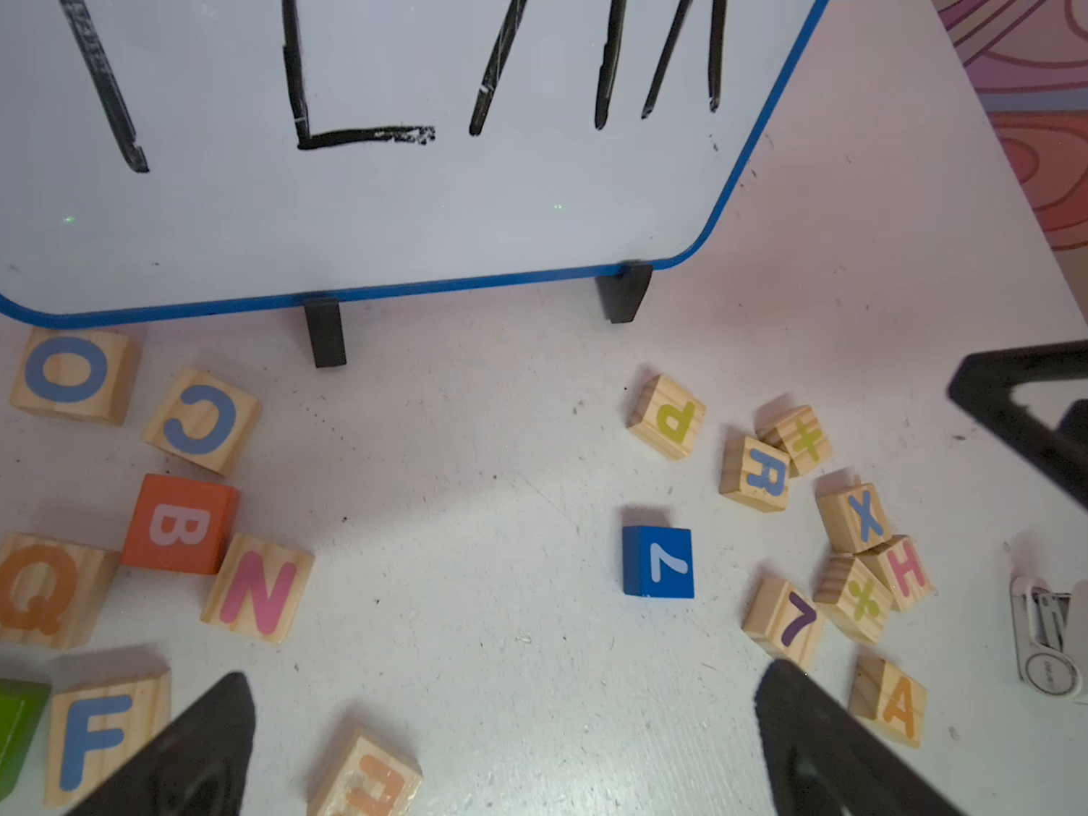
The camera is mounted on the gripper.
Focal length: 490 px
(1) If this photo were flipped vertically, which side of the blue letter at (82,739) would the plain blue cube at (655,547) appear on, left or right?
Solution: right
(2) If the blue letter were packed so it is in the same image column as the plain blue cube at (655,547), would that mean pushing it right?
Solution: yes
